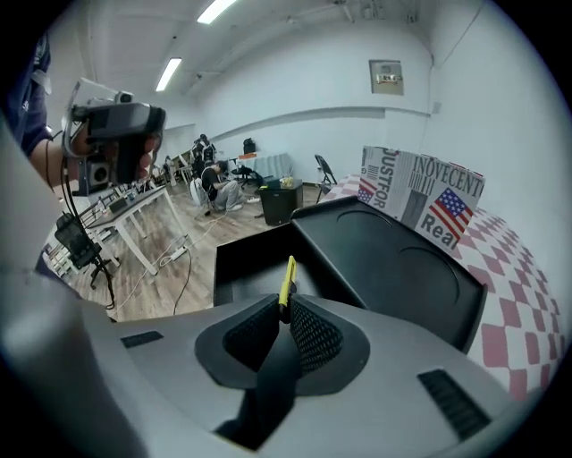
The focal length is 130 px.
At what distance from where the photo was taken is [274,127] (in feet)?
7.88

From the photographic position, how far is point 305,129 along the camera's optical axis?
7.047 feet

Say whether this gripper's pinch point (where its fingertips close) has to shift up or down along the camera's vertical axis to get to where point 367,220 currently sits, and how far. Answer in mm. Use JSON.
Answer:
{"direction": "up", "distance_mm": 65}

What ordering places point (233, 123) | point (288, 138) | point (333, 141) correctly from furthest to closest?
point (233, 123) → point (288, 138) → point (333, 141)

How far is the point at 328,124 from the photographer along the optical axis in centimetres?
190.8

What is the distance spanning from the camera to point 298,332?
0.291 ft

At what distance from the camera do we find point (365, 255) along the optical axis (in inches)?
5.39

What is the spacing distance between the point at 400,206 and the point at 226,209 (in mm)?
2339

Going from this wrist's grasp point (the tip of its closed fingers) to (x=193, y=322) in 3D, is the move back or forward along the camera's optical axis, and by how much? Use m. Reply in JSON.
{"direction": "back", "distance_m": 0.057}

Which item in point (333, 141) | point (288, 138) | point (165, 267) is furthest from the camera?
point (288, 138)

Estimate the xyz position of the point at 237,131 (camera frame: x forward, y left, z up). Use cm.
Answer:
(291.2, 126.3, 246.2)

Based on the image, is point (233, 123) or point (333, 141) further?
point (233, 123)

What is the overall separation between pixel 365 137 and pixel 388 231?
2.42 meters

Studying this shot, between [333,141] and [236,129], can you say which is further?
[236,129]

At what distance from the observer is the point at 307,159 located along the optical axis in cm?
249.9

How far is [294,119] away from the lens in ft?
6.96

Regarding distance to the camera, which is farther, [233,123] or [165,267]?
[233,123]

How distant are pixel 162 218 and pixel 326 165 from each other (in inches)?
129.02

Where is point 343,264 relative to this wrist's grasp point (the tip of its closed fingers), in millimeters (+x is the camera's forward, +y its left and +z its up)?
(26, -67, 15)

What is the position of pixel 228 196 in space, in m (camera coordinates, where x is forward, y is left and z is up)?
(2.015, 0.926, 0.505)

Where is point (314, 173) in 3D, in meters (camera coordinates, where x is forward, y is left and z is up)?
(2.588, -0.556, 1.114)

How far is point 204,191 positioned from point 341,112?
2.53 meters

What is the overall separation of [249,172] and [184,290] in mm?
2722

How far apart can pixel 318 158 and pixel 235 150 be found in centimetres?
295.7

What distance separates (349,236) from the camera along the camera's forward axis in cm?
16.5

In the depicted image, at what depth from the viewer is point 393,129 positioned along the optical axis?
143.1cm

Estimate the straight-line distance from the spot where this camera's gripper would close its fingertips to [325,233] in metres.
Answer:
0.10
